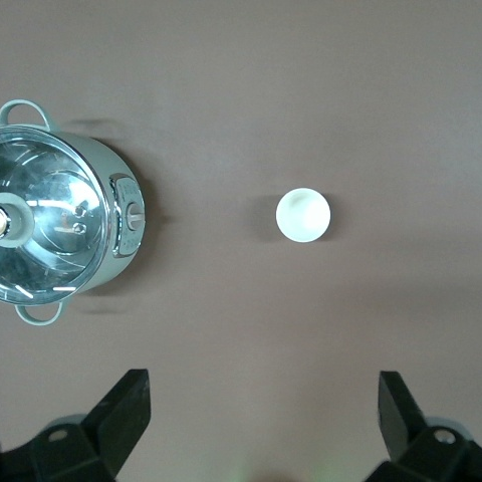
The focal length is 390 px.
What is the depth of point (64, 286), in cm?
54.6
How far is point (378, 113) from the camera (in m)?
0.613
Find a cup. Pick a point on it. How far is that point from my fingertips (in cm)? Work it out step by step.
Where the fingertips would meet: at (263, 392), depth ≈ 16.4 cm
Cup: at (301, 210), depth ≈ 56.6 cm
Forward = object depth − fingertip depth = 56.6 − 16.4 = 40.2 cm
Right of the fingertips ≈ 3.0 cm
Down from the fingertips ≈ -11.3 cm
Straight-line distance = √(forward² + right² + down²) = √(40.2² + 3.0² + (-11.3)²) = 41.9 cm
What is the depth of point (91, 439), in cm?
11.2
